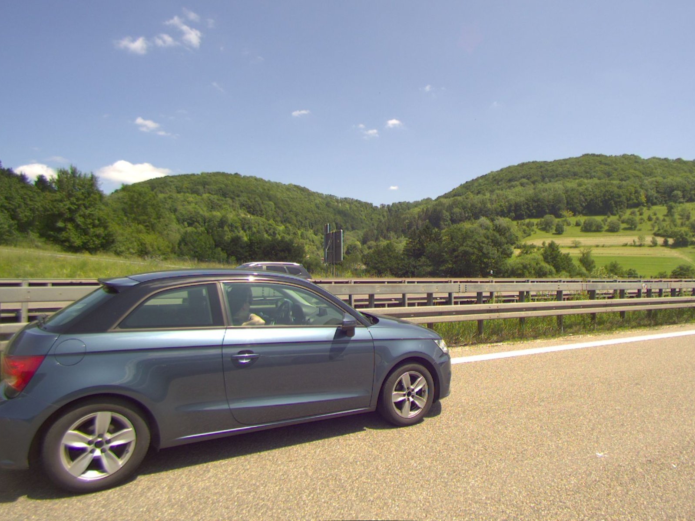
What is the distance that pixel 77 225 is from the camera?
5277 centimetres

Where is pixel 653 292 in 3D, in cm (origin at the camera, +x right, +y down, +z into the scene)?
(1046, 105, 1400)

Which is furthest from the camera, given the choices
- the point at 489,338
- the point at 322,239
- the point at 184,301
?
the point at 322,239

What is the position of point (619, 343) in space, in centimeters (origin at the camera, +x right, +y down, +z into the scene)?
(528, 155, 798)

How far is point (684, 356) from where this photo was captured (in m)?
6.75

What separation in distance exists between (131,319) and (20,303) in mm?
619

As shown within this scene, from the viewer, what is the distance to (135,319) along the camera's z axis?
9.92 feet

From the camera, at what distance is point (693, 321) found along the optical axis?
36.4 ft

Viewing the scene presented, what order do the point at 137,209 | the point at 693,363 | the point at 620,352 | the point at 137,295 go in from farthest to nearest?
the point at 137,209 > the point at 620,352 > the point at 693,363 > the point at 137,295

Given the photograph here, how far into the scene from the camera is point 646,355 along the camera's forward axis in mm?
6796

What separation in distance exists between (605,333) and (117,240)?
2375 inches

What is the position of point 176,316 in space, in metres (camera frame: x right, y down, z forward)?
(-1.52, 0.48, 3.91)

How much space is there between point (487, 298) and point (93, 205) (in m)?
57.7

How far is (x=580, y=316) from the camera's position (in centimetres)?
1081

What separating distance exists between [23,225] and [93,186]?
8388 millimetres

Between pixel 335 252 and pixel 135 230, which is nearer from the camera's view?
pixel 335 252

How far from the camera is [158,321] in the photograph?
3.35m

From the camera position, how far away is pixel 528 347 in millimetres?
7457

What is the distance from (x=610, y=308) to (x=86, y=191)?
59.2 m

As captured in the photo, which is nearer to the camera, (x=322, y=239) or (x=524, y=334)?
(x=524, y=334)

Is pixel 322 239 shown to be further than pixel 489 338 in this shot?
Yes

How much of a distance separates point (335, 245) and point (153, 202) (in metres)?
47.0

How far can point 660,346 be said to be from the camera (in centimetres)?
767
